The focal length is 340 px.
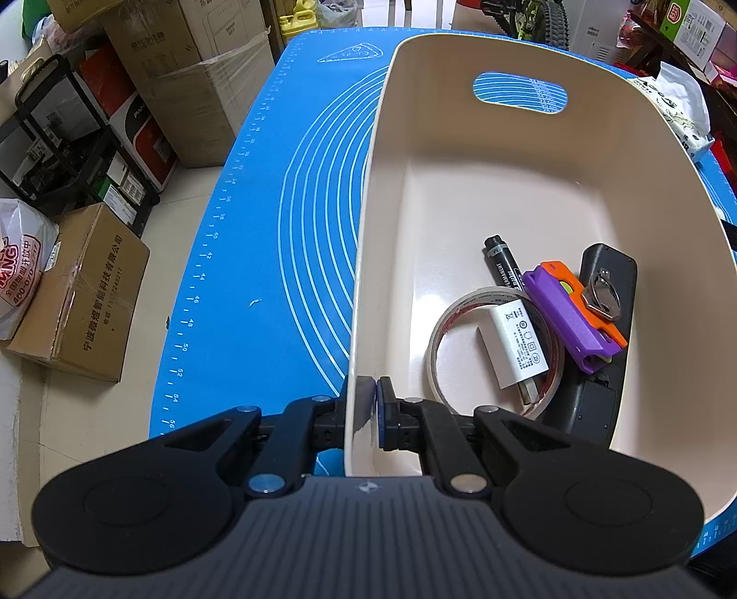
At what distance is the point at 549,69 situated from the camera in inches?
7.59

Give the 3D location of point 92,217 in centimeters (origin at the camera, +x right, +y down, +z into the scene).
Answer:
(-66.4, -19.8, 60.4)

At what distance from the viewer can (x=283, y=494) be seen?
0.06 meters

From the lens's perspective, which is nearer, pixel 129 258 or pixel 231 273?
pixel 231 273

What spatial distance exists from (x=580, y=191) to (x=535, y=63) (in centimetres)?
12.5

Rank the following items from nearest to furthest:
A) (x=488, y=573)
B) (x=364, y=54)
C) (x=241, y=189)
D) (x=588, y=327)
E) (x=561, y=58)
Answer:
(x=488, y=573) < (x=588, y=327) < (x=561, y=58) < (x=241, y=189) < (x=364, y=54)

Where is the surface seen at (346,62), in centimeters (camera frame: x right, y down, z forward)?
(-3.2, -30.9, 36.9)

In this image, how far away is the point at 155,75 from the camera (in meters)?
0.60

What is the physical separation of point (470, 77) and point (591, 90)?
10.2 centimetres

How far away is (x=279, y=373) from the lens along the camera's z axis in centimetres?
22.1

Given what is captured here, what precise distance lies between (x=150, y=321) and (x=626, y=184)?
945 mm

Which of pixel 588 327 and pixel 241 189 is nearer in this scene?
pixel 588 327

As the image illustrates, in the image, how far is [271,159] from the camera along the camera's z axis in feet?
0.99

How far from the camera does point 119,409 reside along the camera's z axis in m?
0.65

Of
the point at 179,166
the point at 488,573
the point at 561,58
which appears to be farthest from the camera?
the point at 179,166

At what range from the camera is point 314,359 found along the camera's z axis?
0.22 meters

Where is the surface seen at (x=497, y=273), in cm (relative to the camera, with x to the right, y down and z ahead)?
(9.1, -2.0, 23.5)

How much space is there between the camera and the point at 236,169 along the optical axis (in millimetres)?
301

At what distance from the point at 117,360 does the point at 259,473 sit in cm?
87.3

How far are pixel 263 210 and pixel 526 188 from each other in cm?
22.8

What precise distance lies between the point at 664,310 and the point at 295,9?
1559mm

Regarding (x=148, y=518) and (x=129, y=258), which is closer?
(x=148, y=518)

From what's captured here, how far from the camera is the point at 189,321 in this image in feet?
0.79
